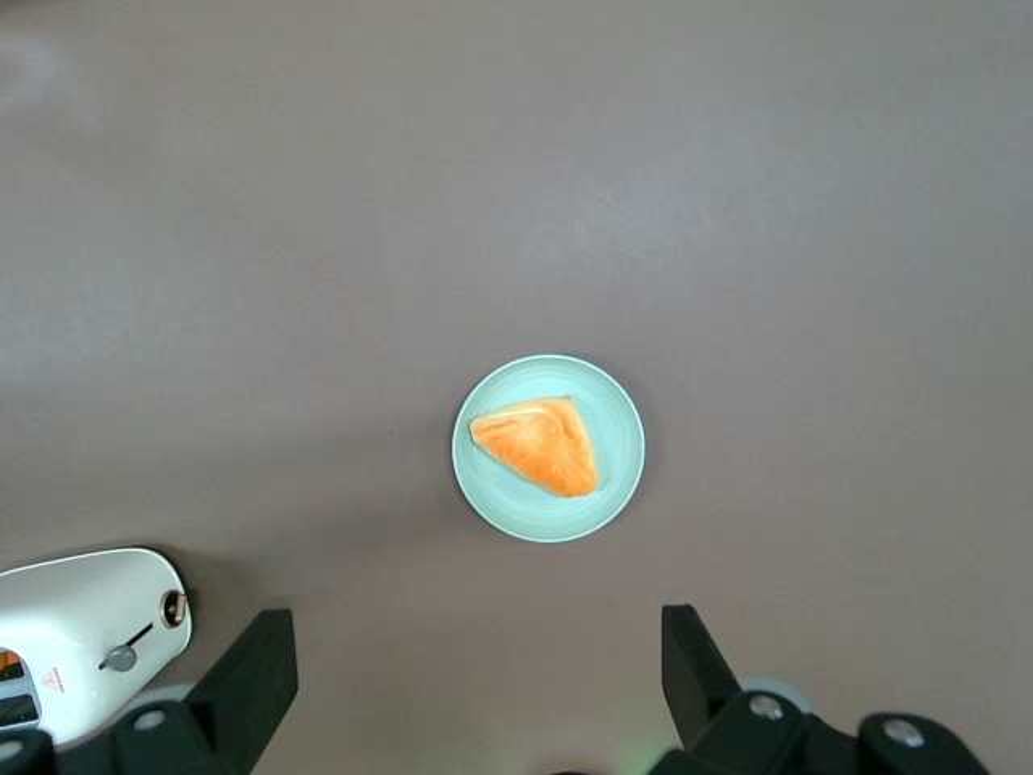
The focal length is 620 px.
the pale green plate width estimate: 204 mm
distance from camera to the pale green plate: 674 mm
